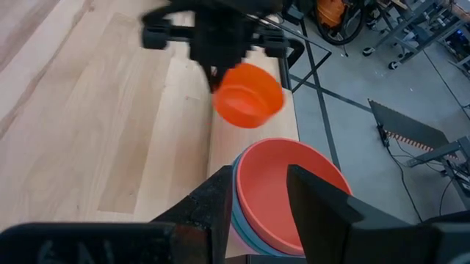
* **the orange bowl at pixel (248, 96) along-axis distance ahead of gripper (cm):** 31.7
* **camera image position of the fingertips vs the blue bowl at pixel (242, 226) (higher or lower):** higher
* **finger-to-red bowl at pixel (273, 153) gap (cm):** 22.3
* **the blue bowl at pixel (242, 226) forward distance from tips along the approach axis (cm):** 10.8
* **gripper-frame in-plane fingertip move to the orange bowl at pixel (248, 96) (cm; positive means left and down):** -1.1, 2.9
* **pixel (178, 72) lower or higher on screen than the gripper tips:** higher
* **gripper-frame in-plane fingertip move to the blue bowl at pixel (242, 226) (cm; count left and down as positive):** 0.4, 12.8
